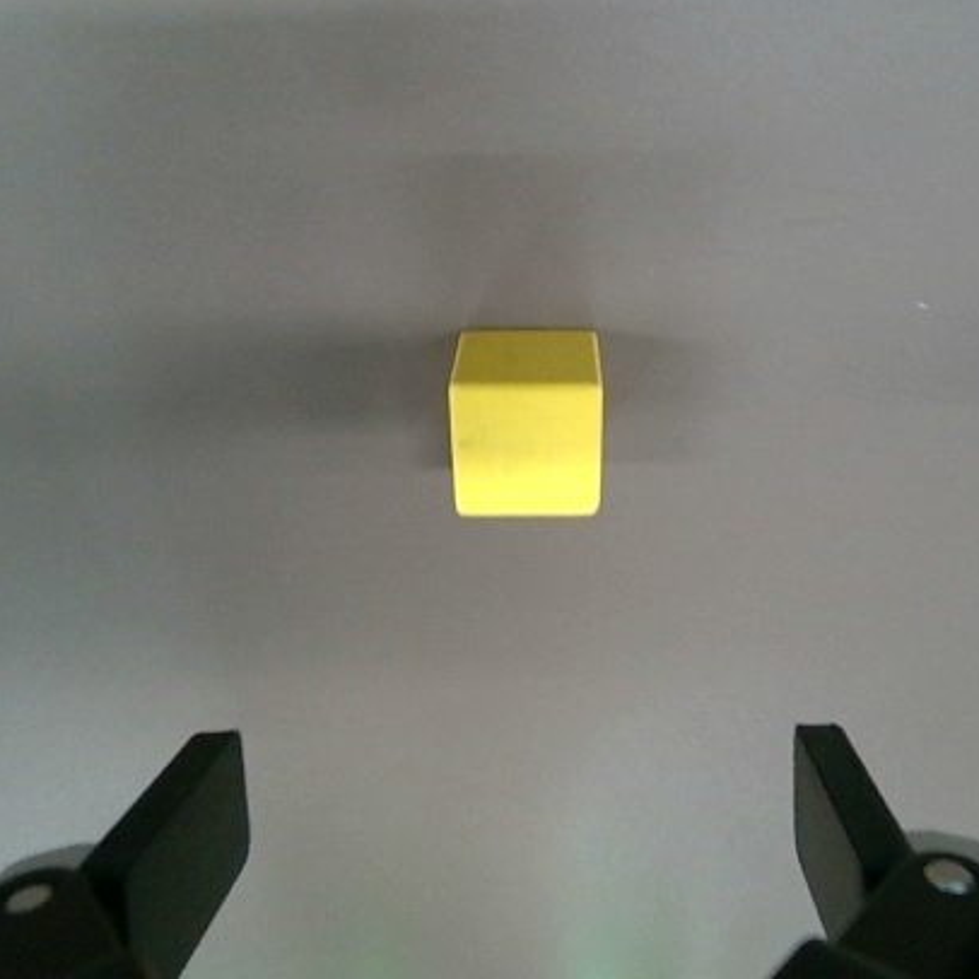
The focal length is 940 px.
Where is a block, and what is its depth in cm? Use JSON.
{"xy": [526, 423], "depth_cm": 29.7}
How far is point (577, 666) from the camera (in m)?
0.402
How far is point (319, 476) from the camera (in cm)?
35.8
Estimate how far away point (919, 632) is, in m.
0.396
